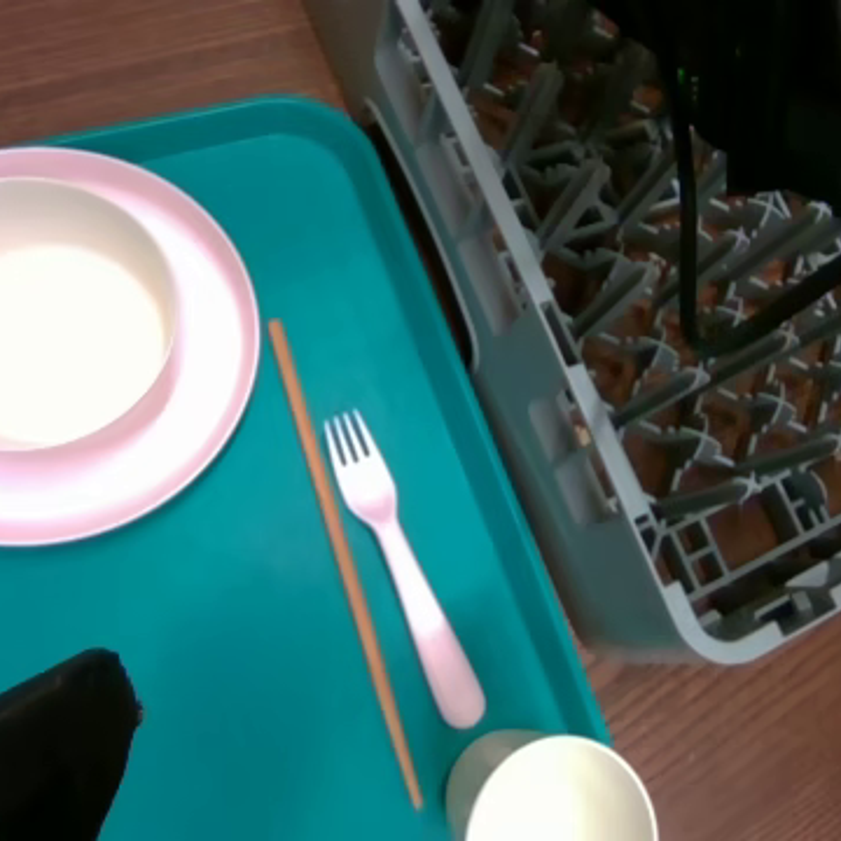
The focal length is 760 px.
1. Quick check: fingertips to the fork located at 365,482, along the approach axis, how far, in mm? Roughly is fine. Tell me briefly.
247 millimetres forward.
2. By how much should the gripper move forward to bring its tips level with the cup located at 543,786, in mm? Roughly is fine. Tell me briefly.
Something like 124 millimetres.
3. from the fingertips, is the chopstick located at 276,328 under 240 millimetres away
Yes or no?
No
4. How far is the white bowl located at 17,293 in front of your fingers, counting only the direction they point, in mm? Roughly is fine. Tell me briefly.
269 millimetres from the fingertips.
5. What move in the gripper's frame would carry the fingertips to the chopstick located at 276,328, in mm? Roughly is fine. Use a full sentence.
Go 108 millimetres to the left, 51 millimetres down and 288 millimetres forward.
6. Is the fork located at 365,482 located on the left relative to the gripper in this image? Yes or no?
Yes
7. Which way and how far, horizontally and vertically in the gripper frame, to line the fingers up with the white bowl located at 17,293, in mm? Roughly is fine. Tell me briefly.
Shift 222 millimetres to the left and 28 millimetres down.
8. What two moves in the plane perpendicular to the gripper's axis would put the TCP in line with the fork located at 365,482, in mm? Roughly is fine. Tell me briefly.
Shift 63 millimetres to the left and 116 millimetres down.
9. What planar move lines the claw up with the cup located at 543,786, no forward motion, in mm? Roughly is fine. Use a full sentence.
Move the gripper 19 millimetres to the right and 175 millimetres down.
